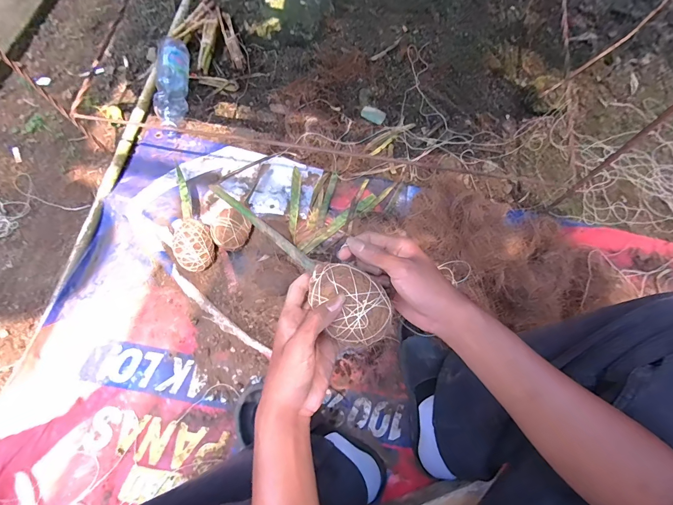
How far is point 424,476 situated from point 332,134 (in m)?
0.68

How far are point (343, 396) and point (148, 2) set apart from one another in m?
1.11

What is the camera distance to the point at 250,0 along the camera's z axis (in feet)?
2.75

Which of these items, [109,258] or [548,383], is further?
[109,258]

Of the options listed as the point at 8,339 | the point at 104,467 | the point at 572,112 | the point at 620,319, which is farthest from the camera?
the point at 572,112

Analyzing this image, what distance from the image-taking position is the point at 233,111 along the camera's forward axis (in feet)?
2.61

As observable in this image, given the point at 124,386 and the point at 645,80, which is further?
the point at 645,80

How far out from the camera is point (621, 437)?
26.7 centimetres

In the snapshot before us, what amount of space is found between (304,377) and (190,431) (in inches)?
16.25

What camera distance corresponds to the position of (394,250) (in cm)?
34.5

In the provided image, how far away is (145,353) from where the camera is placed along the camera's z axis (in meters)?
0.61

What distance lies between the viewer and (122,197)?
2.289ft

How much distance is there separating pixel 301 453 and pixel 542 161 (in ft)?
2.51

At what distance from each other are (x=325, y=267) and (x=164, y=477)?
49.0 cm

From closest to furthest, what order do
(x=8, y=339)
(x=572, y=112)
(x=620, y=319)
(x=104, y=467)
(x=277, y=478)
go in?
1. (x=277, y=478)
2. (x=620, y=319)
3. (x=104, y=467)
4. (x=8, y=339)
5. (x=572, y=112)

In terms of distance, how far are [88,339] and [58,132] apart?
494 mm

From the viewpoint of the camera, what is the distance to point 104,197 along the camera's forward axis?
697mm

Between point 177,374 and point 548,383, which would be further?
point 177,374

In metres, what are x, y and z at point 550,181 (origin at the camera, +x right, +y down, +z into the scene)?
(0.464, -0.153, 0.738)

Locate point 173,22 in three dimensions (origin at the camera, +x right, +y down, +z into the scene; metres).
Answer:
(-0.411, -0.578, 0.856)

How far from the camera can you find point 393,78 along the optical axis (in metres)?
0.82

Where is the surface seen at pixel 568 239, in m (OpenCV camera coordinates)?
(0.471, -0.027, 0.690)

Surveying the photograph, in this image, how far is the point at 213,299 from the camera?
25.23 inches
